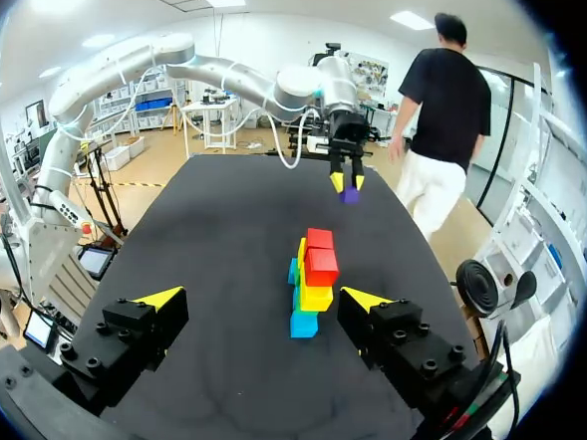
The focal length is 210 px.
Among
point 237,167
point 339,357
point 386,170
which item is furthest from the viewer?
point 386,170

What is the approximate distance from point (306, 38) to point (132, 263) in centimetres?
457.0

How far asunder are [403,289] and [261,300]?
253 mm

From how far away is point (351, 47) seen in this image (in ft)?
10.425

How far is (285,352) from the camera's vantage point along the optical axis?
23.4cm

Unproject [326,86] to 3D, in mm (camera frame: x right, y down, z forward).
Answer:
(89, -325, 435)

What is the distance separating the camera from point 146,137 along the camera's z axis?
3.138m

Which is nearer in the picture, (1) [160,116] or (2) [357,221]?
(2) [357,221]

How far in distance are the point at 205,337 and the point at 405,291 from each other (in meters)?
0.335

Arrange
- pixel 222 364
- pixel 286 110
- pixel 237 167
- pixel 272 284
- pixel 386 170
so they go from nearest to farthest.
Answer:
pixel 222 364, pixel 272 284, pixel 286 110, pixel 237 167, pixel 386 170

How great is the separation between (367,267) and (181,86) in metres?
4.642

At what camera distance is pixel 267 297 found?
0.980 feet

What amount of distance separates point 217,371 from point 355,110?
0.543 m

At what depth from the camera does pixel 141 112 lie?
3.255 meters

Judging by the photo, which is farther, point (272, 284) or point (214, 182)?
point (214, 182)

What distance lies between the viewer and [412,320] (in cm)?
6.9

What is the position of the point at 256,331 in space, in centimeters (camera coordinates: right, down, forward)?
(-4.6, 15.1, 25.2)

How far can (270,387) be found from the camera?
19.2 cm

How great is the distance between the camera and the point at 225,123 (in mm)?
2340

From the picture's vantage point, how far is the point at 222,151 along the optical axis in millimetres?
2716

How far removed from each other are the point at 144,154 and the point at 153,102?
1739 mm

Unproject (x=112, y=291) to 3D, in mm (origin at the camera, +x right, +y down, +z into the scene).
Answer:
(-294, 122, 236)

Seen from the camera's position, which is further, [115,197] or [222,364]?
[115,197]
